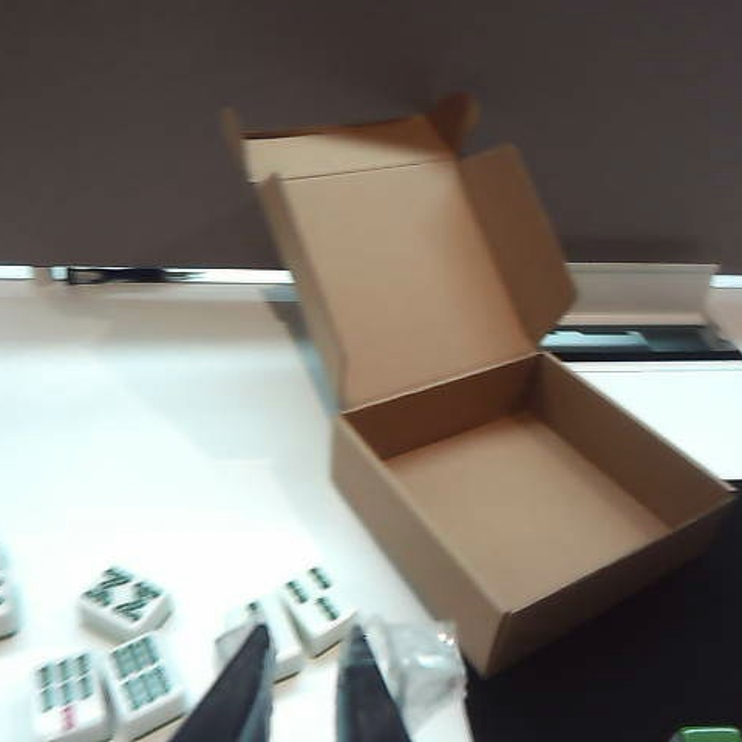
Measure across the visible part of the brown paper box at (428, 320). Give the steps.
Real span ≈ 42.1 cm
Opposite edges: (309, 130), (608, 606)
Span in pixels = sqrt((608 - 309)^2 + (606 - 130)^2) = 562 px
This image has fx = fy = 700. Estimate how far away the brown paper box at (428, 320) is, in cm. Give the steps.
Distance = focal length * real span / span in pixels = 700 * 42.1 / 562 = 52.4 cm
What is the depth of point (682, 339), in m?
0.73
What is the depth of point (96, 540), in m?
0.46
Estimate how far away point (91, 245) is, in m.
0.68
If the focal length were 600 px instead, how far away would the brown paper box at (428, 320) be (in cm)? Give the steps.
Distance = focal length * real span / span in pixels = 600 * 42.1 / 562 = 44.9 cm
